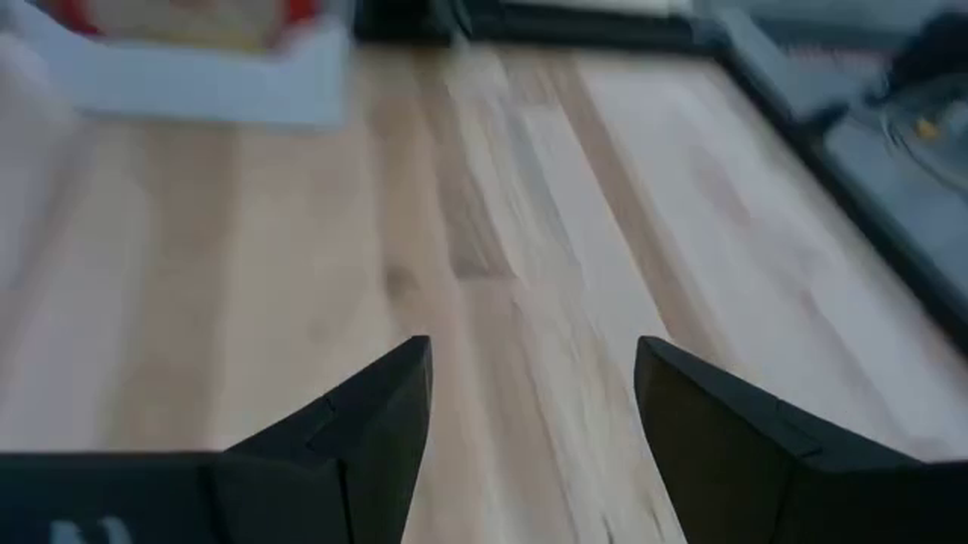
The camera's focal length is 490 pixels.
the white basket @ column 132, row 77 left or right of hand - Left.
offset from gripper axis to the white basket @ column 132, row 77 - Left: 24.7cm, up: 6.6cm.
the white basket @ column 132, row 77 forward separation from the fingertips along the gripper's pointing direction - 24.7cm.
